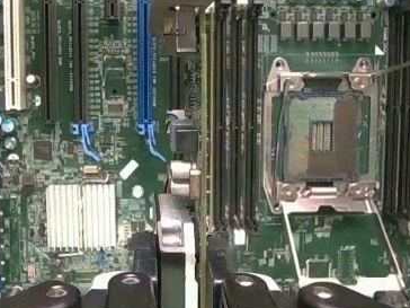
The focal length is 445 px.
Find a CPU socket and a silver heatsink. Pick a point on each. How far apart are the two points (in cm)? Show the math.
CPU socket: at (323, 133), depth ≈ 29.2 cm
Silver heatsink: at (81, 213), depth ≈ 28.8 cm
Difference across the image ≈ 16.7 cm
Depth difference = 29.2 − 28.8 = 0.4 cm
Total distance = √(difference across the image² + depth difference²) = √(16.7² + 0.4²) = 16.7 cm
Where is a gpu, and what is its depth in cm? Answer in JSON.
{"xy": [191, 243], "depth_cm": 13.5}
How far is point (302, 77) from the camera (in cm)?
28.5
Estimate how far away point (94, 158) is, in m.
0.288
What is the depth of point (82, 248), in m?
0.290
